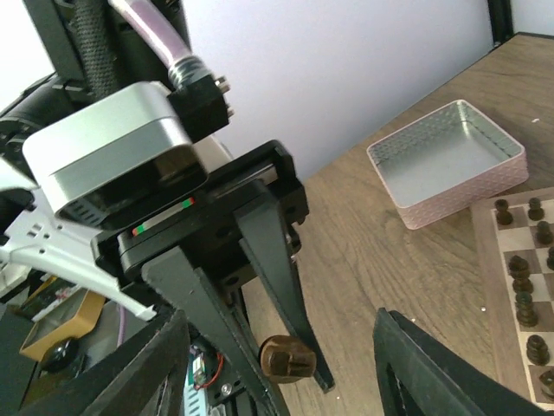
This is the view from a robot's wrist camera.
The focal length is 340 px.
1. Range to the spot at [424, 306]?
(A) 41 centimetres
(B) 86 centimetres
A
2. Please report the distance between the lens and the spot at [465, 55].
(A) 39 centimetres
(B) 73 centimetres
B
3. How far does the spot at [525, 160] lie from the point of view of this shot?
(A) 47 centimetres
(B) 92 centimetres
A
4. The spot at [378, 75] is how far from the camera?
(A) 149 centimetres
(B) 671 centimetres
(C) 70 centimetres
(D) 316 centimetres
C
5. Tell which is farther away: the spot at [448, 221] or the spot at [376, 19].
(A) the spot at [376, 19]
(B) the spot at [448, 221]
A
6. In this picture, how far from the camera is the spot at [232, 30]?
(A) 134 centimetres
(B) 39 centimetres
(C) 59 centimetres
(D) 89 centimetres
C
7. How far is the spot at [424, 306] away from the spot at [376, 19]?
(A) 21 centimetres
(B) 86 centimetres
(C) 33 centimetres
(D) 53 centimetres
D
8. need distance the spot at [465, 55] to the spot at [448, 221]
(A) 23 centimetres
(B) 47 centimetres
B
